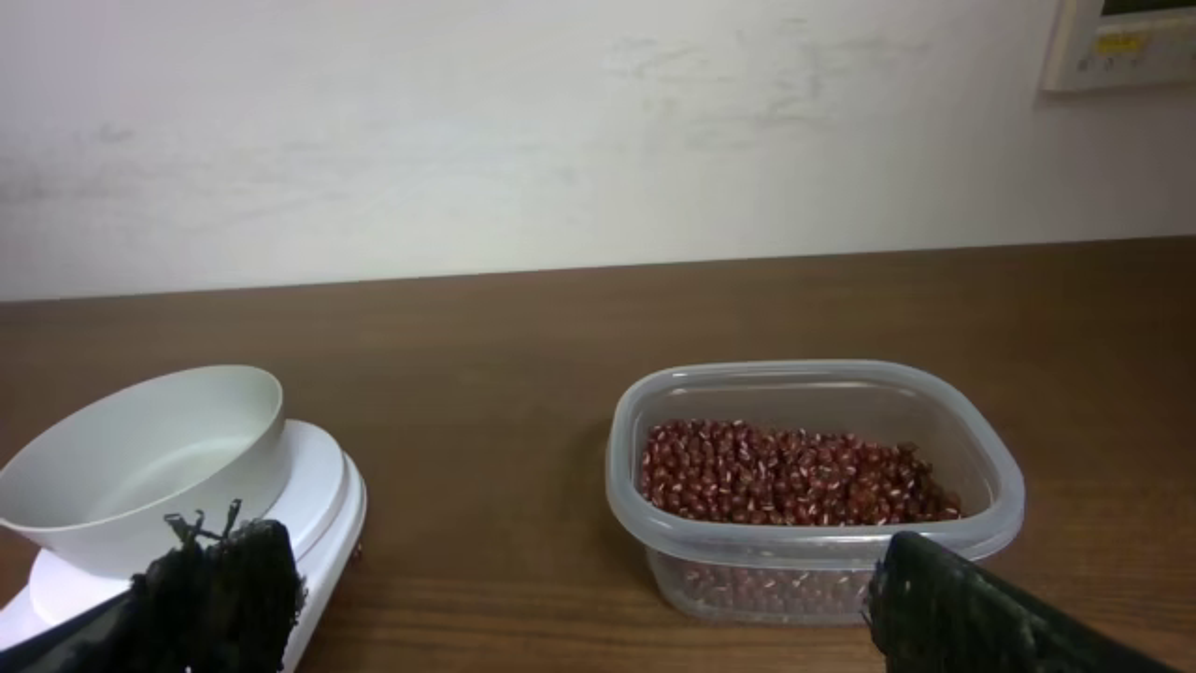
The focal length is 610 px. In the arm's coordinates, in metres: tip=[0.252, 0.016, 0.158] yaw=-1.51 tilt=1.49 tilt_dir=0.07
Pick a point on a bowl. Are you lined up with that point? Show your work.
Bowl: pixel (740, 572)
Going straight down, the gripper lands: below the picture
Offset right in the picture ~ 0.045 m
Offset up in the picture ~ 0.097 m
Picture right, in the arm's axes = (cos(yaw), sin(yaw)) = (cos(-1.51), sin(-1.51)) = (0.061, -0.998)
Picture up, in the arm's axes = (-sin(yaw), cos(yaw)) = (0.998, 0.061)
Move = offset right * picture right + offset up * picture up = 0.045 * (0.061, -0.998) + 0.097 * (0.998, 0.061) = (0.100, -0.039) m
Goal = tip + move = (0.252, 0.016) + (0.100, -0.039) = (0.352, -0.023) m
Distance to move = sqrt(0.100**2 + (-0.039)**2) = 0.107 m
Lined up (within 0.02 m)? 0.107 >= 0.02, so no
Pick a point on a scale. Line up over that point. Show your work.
Scale: pixel (318, 507)
Going straight down, the gripper lands: below the picture
Offset right in the picture ~ -0.154 m
Offset up in the picture ~ 0.159 m
Picture right, in the arm's axes = (cos(yaw), sin(yaw)) = (cos(-1.51), sin(-1.51)) = (0.061, -0.998)
Picture up, in the arm's axes = (-sin(yaw), cos(yaw)) = (0.998, 0.061)
Move = offset right * picture right + offset up * picture up = -0.154 * (0.061, -0.998) + 0.159 * (0.998, 0.061) = (0.149, 0.163) m
Goal = tip + move = (0.252, 0.016) + (0.149, 0.163) = (0.401, 0.179) m
Distance to move = sqrt(0.149**2 + 0.163**2) = 0.221 m
Lined up to begin with (within 0.02 m)? 0.221 >= 0.02, so no
